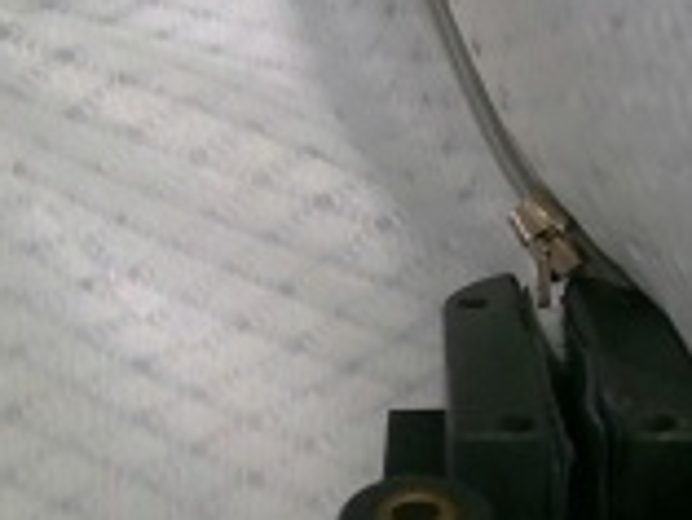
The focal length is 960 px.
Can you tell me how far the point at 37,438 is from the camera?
12.0cm

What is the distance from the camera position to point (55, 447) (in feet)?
0.380

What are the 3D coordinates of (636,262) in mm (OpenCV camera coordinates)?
(28, 0, 91)

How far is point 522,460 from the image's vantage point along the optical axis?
7.3cm

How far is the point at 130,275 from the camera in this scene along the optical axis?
0.107 m

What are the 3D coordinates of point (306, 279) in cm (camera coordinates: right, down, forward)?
(-0.4, 0.2, 10.0)

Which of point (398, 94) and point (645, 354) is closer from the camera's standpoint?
point (645, 354)

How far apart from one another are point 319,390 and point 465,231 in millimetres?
22

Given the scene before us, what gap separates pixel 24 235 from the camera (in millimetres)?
129

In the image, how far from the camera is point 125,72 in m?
0.121

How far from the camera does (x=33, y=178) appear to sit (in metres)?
0.131

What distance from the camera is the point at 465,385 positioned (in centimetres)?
7.9

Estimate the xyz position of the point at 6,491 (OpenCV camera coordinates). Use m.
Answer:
(-0.040, 0.028, 0.119)

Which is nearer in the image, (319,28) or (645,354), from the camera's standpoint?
(645,354)

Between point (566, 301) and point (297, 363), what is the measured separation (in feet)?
0.091

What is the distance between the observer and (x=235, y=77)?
11.1 centimetres

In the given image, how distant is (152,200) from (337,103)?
2.3cm

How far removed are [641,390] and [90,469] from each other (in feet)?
0.190

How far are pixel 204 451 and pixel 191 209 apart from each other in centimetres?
2.6
